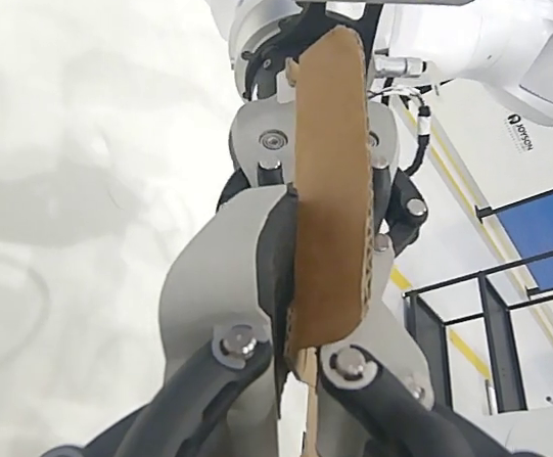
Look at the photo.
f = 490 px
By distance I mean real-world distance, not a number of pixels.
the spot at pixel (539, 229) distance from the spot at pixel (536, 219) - 94 millimetres
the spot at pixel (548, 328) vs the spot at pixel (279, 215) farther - the spot at pixel (548, 328)
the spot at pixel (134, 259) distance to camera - 403 millimetres
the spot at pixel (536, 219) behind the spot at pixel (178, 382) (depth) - 3541 millimetres
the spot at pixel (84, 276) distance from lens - 360 millimetres
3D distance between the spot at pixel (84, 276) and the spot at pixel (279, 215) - 283 millimetres
